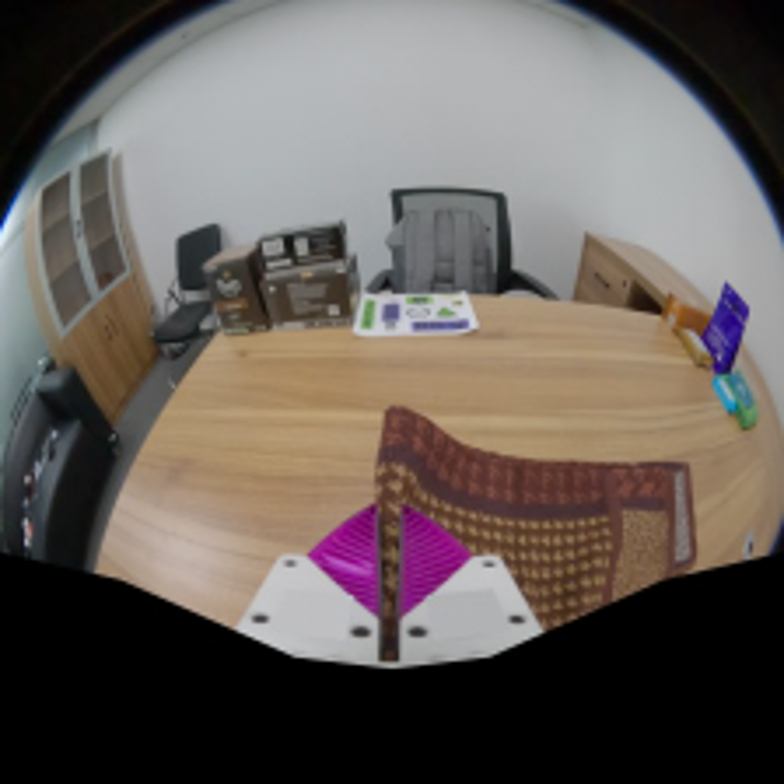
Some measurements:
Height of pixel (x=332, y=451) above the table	0.00 m
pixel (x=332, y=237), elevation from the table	0.15 m
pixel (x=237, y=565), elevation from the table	0.00 m
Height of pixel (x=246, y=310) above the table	0.05 m
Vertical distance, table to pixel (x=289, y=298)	0.06 m
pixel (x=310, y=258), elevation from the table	0.12 m
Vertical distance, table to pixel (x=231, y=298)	0.08 m
